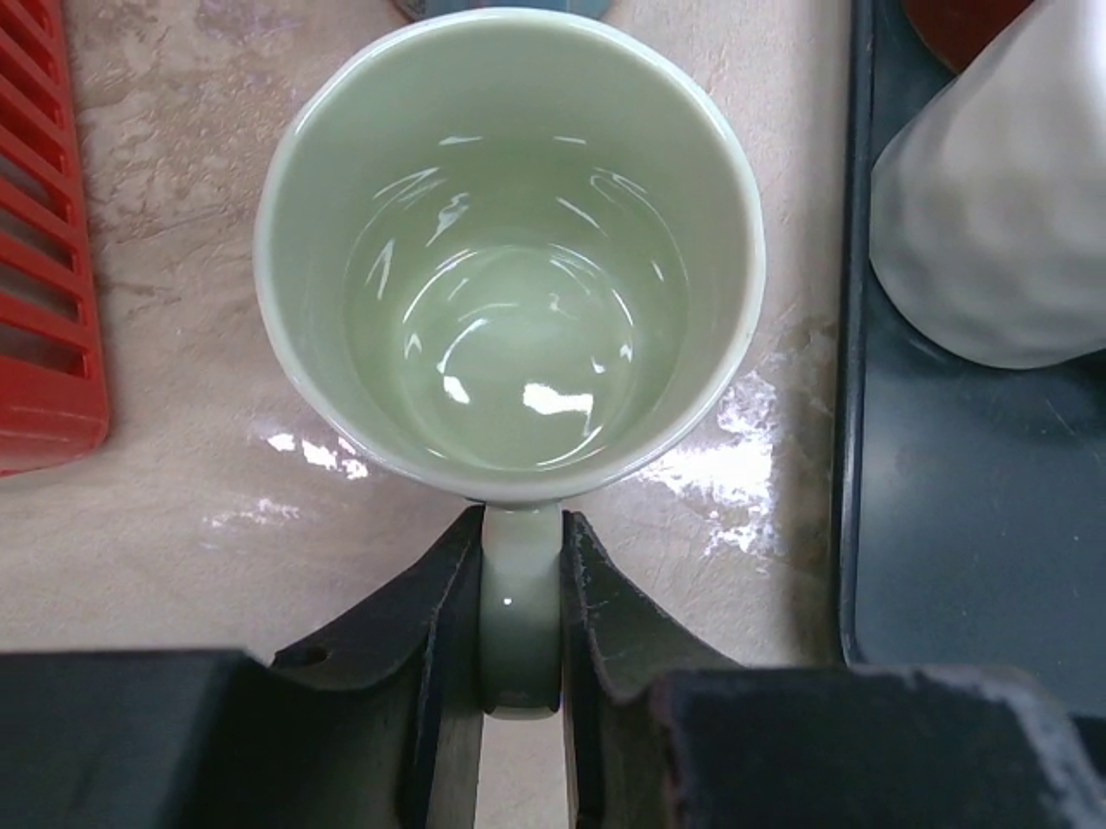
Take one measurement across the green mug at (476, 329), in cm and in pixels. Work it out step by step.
True span: about 7.9 cm
Edges: (258, 213), (680, 438)
Span in the image = sqrt((680 - 258)^2 + (438 - 213)^2) = 478 px
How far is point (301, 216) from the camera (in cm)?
12.0
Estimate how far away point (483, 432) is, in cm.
16.2
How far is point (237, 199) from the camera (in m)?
0.20
